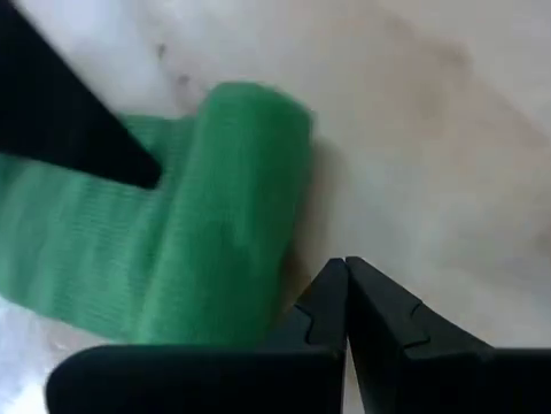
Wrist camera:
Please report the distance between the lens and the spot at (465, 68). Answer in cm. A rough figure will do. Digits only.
13
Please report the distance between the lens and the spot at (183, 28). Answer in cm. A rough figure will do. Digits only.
19
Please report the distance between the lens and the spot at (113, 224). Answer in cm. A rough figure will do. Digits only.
18
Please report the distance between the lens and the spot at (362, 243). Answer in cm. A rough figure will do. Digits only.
13
